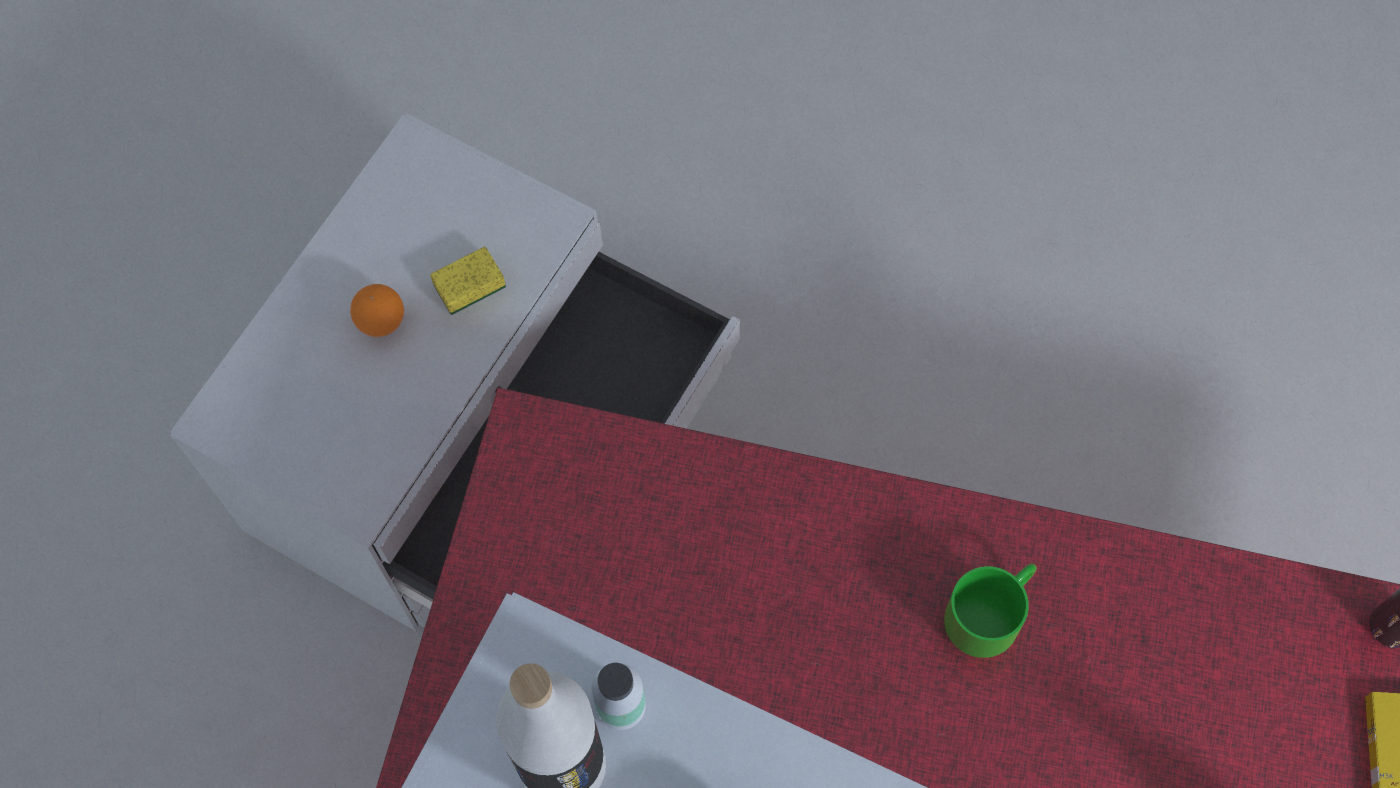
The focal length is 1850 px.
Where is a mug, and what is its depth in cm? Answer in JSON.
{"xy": [987, 610], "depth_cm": 216.8}
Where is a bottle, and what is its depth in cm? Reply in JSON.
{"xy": [618, 696], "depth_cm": 156.0}
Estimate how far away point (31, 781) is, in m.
2.710
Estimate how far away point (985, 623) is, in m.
2.162
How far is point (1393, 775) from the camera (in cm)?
206.7
